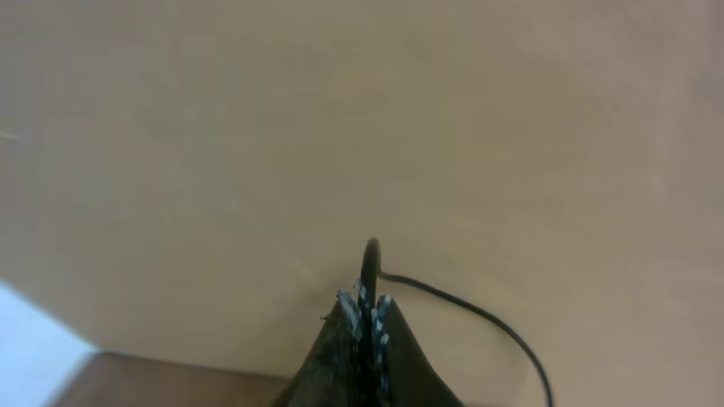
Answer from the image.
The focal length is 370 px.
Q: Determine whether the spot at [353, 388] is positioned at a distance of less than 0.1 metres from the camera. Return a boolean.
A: true
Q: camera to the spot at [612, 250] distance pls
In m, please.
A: Its depth is about 0.204 metres.
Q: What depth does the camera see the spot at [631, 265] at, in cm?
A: About 20.7 centimetres.
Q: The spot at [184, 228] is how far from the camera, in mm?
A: Around 289 millimetres.
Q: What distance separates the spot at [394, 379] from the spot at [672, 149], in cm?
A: Close to 17.5 centimetres.
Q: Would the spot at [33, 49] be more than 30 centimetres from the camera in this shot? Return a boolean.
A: false
